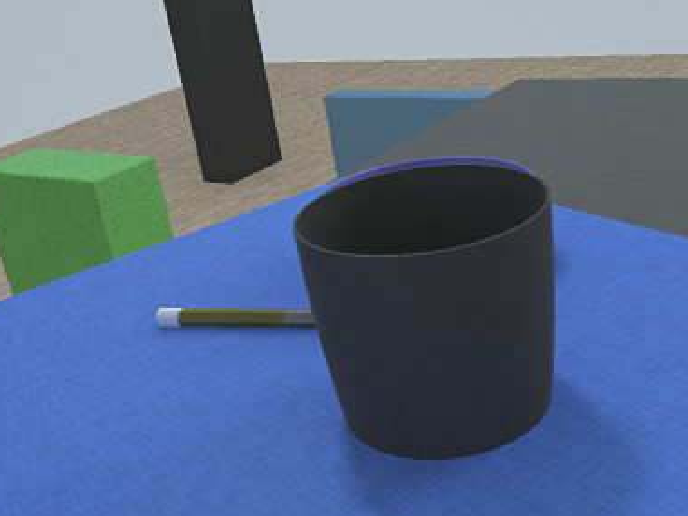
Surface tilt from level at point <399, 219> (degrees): 88
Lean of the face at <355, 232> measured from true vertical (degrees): 2
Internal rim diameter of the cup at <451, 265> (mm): 93
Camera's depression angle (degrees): 22
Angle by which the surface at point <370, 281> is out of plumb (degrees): 1
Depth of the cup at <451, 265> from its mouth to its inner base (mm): 78
